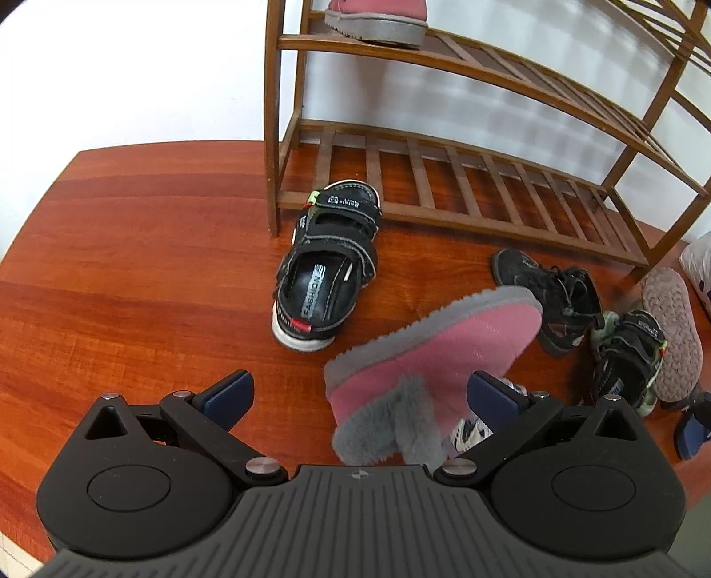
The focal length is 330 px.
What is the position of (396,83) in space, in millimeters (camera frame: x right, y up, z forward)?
(54, 345, 467)

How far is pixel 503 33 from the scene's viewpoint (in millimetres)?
373

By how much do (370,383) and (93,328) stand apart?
357 millimetres

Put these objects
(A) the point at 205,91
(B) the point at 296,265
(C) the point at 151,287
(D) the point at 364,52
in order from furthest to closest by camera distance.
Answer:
(A) the point at 205,91
(C) the point at 151,287
(B) the point at 296,265
(D) the point at 364,52

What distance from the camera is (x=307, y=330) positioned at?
0.294 m

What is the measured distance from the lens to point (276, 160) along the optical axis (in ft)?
1.086

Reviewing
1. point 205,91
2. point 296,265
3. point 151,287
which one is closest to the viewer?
point 296,265

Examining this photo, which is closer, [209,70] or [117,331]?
[117,331]

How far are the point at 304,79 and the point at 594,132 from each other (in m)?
0.584

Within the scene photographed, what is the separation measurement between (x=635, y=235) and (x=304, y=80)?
2.177ft

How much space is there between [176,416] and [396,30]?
0.961 ft

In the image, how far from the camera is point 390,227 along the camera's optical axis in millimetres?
483

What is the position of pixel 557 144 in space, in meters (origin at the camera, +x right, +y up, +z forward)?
(0.400, 0.309, 0.554)

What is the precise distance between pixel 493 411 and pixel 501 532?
0.073 metres

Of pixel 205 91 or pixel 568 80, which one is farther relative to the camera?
pixel 205 91

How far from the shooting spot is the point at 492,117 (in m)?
0.516

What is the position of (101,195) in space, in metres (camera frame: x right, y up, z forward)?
(-0.472, 0.179, 0.447)

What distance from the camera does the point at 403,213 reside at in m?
0.423

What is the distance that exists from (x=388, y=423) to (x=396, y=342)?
67 mm

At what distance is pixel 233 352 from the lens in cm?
34.5

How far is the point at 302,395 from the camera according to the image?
13.03 inches

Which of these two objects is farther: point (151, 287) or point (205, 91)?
point (205, 91)

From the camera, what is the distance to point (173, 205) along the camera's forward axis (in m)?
0.450
